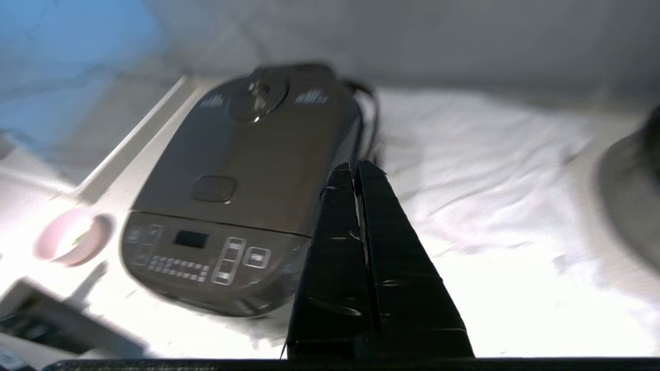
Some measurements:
Please tell me whether pixel x=85, y=50 or pixel x=481, y=212 is farther from the camera. Pixel x=85, y=50 is farther.
Camera-to-pixel x=185, y=290 range, in cm? 31.5 cm from the camera.
Could you estimate how far pixel x=300, y=77 is from the camera, in cm? Approximately 42.5 cm.
How much distance separates the camera from pixel x=107, y=84, in cm? 72.5 cm from the camera.
I'm trying to figure out if pixel x=2, y=180 or pixel x=433, y=247 is closer to the camera. Which? Pixel x=433, y=247 is nearer the lens.
How far is pixel x=185, y=290 to pixel x=2, y=180, in cm? 95.4 cm or so.
How far from pixel x=300, y=77 is pixel x=481, y=212, in cm? 31.2 cm
